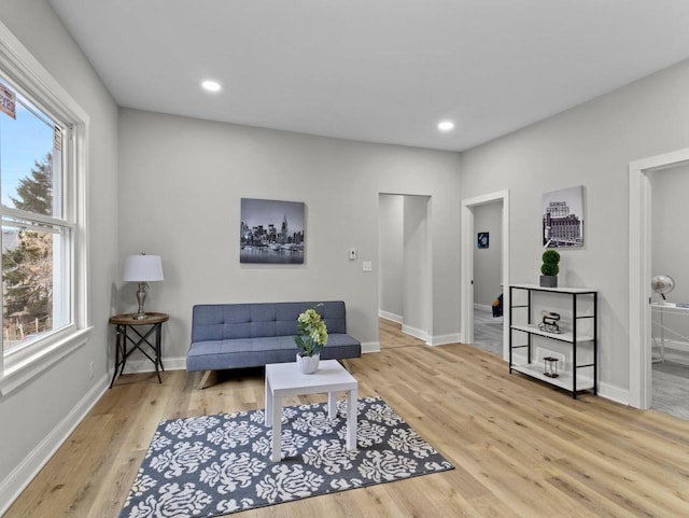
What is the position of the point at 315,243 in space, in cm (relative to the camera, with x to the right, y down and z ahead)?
(-36, -19, 471)

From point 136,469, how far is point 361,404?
1679 millimetres

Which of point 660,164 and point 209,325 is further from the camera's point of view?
point 209,325

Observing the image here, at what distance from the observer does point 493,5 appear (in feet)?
7.55

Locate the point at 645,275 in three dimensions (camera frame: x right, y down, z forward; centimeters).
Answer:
(254, 14, 314)

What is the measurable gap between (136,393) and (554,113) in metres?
4.99

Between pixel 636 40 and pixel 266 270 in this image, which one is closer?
pixel 636 40

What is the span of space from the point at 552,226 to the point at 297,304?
2.95 m

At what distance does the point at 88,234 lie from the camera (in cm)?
296

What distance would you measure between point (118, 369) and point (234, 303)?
51.5 inches

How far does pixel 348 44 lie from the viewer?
274 cm

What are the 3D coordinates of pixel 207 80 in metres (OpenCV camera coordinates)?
(-1.21, -1.58, 3.29)

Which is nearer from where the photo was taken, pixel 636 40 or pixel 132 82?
pixel 636 40

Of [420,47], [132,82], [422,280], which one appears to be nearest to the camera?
[420,47]

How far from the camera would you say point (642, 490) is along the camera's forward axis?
80.0 inches

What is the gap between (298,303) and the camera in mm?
4492

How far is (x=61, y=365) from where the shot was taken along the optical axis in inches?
99.1

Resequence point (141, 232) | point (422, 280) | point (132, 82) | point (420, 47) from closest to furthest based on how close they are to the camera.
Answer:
1. point (420, 47)
2. point (132, 82)
3. point (141, 232)
4. point (422, 280)

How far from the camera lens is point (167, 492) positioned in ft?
6.49

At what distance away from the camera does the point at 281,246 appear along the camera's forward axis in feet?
14.8

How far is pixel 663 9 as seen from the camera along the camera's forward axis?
7.59ft

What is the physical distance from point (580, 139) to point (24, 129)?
178 inches

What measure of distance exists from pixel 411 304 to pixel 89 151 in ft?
15.1
